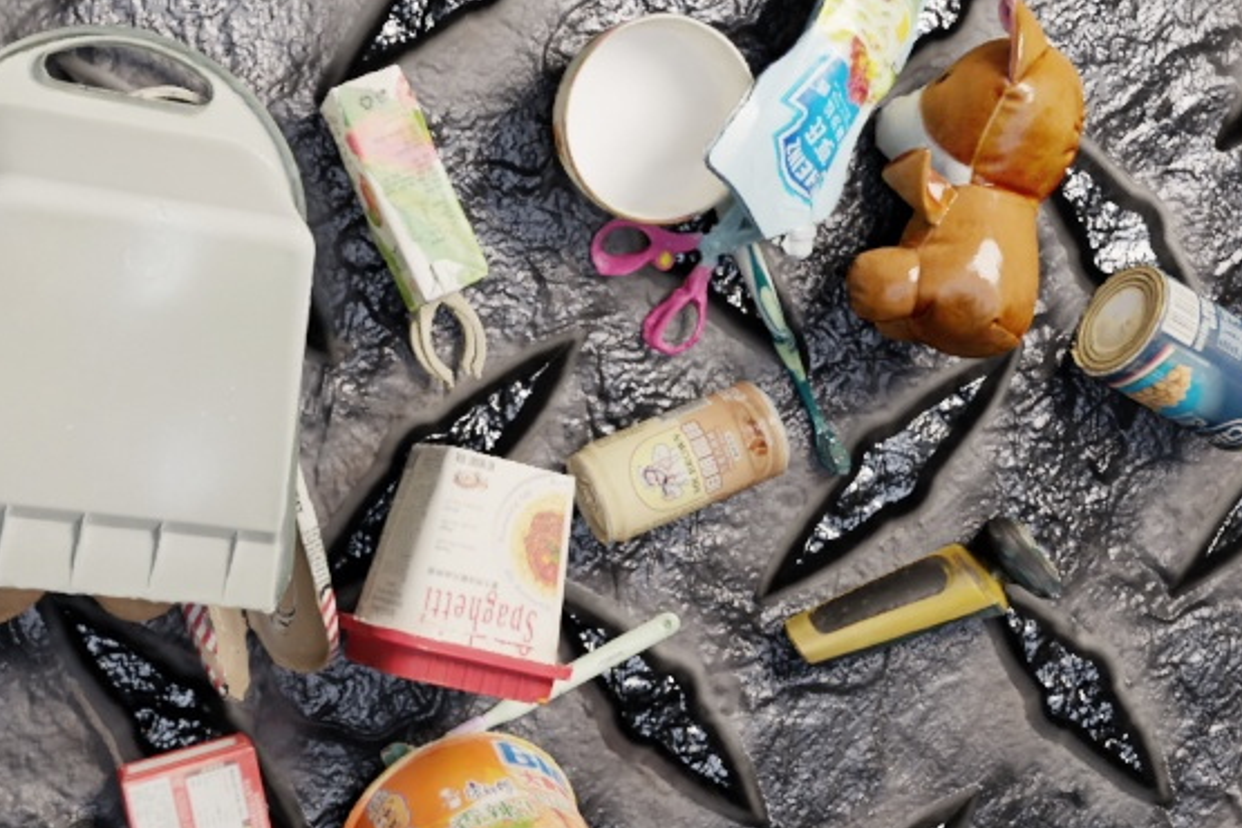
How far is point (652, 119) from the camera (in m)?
1.096
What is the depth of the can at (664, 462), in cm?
116.4
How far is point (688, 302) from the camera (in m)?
1.159
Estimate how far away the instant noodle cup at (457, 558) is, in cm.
111.7
